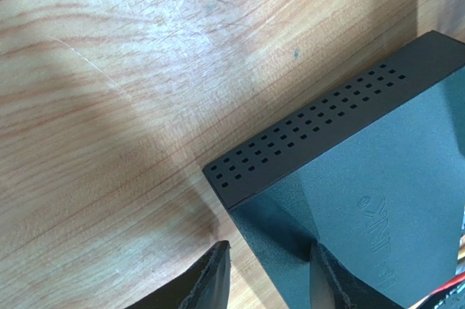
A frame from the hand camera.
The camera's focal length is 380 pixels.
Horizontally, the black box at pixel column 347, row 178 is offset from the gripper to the right.
